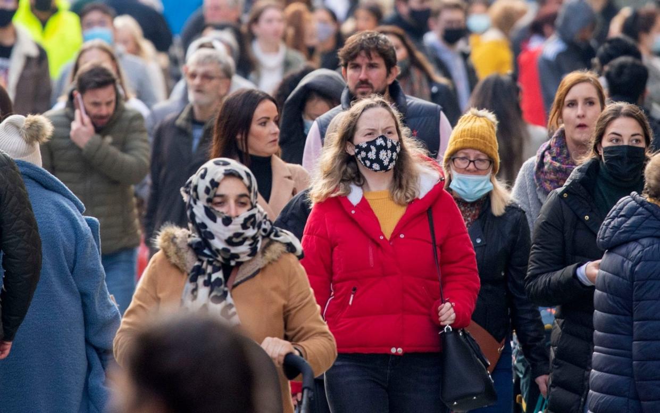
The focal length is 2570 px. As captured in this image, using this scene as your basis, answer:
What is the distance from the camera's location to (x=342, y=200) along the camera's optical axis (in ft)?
41.1

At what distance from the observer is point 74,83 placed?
1925 centimetres

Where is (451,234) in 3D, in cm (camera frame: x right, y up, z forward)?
(59, -14, 1247)

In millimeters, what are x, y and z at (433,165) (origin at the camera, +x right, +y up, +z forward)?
(520, 208, 12977)

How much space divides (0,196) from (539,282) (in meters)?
3.21

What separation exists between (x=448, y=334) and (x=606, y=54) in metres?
9.22

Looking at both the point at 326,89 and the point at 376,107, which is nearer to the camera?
the point at 376,107

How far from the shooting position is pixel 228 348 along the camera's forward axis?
5254 mm

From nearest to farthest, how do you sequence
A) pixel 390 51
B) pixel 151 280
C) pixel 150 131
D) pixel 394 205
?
pixel 151 280
pixel 394 205
pixel 390 51
pixel 150 131

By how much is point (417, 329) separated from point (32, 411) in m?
1.88

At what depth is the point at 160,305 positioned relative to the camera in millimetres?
10242

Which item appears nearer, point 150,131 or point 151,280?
point 151,280

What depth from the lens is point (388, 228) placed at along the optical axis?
12.4 meters

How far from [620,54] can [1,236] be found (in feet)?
33.7

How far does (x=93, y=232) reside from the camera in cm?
1307

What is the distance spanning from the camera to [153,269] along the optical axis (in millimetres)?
10320

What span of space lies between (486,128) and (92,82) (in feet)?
15.4

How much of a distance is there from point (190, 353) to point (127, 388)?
0.69ft

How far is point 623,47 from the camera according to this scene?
21.0 meters

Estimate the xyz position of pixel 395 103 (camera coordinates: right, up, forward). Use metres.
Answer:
(0.41, 0.64, 16.12)

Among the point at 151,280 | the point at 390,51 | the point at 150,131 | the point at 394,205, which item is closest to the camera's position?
the point at 151,280

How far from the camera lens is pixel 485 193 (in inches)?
562

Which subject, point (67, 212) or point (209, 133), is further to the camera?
point (209, 133)
